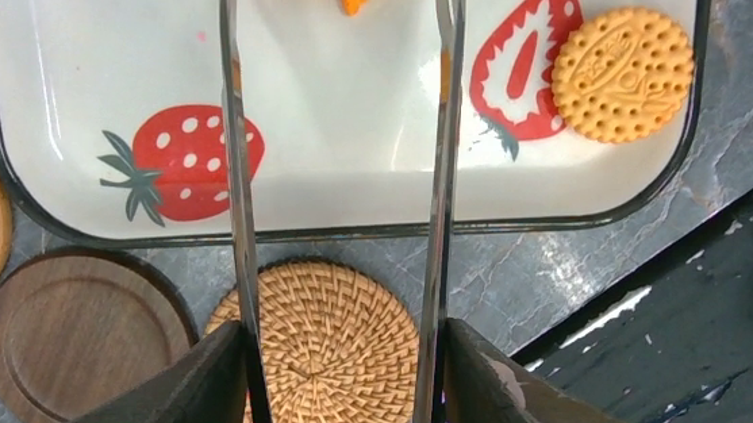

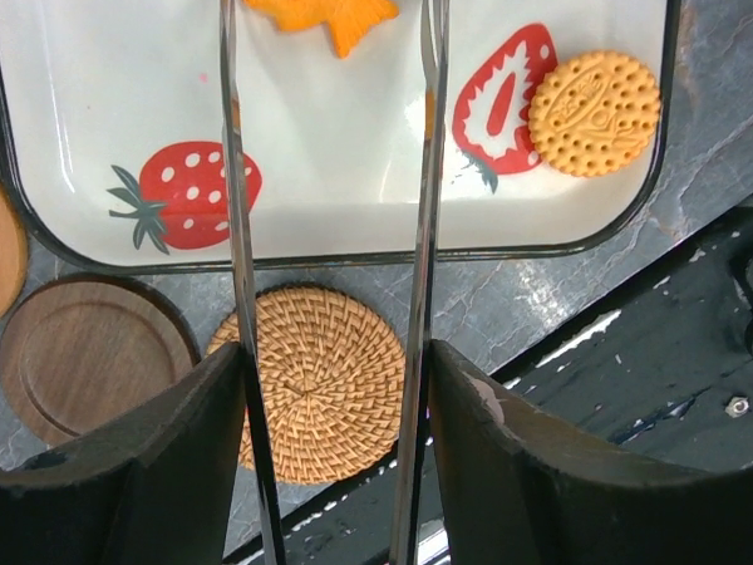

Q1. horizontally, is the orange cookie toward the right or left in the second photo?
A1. right

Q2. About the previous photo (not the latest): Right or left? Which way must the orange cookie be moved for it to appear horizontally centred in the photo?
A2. left

